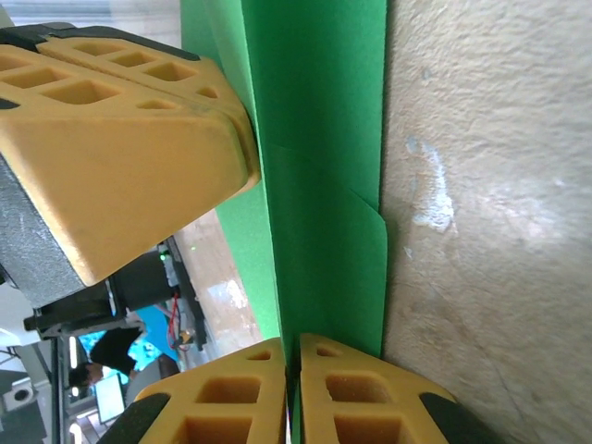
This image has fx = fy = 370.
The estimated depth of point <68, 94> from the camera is 0.070 m.
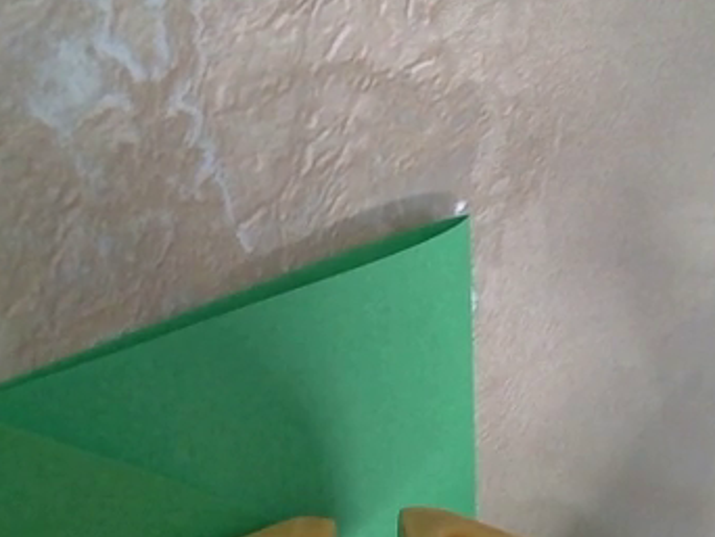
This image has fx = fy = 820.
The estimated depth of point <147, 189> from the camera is 0.075 m.
